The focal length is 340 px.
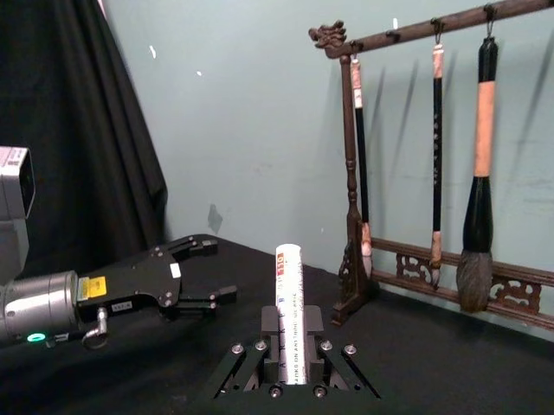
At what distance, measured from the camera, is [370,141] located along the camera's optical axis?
1.514 feet

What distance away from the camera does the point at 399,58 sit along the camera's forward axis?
0.400 meters

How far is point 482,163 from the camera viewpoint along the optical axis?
0.985ft

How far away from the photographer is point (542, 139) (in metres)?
0.325

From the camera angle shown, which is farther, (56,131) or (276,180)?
(56,131)

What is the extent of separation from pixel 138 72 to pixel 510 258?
0.888 meters

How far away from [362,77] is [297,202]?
23.8 cm

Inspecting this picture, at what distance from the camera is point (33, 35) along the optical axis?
802mm

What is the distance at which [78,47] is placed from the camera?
824 mm

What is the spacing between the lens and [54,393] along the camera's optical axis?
394 millimetres

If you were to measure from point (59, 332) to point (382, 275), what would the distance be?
35.5 cm

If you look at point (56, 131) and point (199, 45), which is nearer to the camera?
point (199, 45)

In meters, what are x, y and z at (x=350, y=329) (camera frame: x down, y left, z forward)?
(0.155, -0.095, 0.431)

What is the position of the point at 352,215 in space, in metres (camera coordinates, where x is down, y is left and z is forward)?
(0.010, -0.098, 0.429)

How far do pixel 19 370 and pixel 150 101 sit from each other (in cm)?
65.2

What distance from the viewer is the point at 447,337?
393 mm

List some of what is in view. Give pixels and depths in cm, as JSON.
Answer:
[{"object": "marker", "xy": [289, 294], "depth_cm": 15.9}]

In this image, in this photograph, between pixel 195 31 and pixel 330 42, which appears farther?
pixel 195 31
